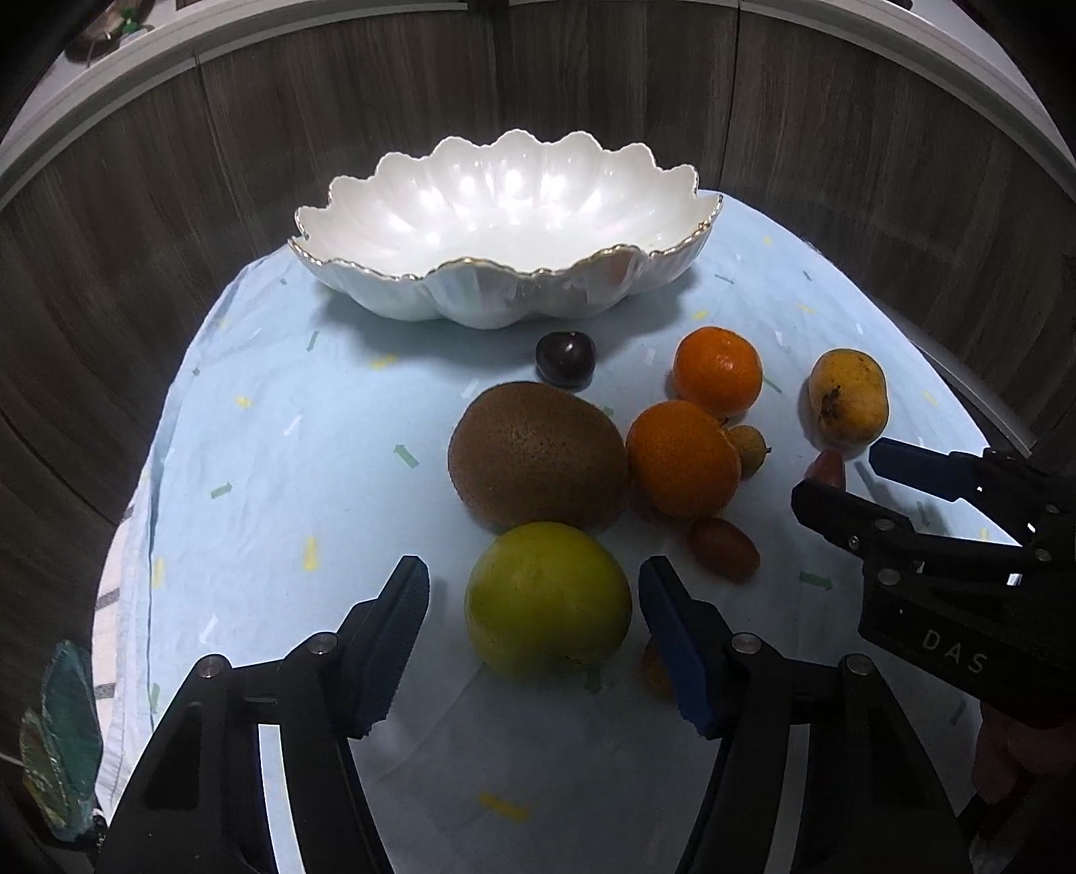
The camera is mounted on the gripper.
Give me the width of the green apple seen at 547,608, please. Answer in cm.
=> 4.5 centimetres
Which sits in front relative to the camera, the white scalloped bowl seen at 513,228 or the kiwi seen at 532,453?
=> the kiwi
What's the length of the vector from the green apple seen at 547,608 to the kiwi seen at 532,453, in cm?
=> 4.6 centimetres
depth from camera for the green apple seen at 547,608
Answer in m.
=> 0.097 metres
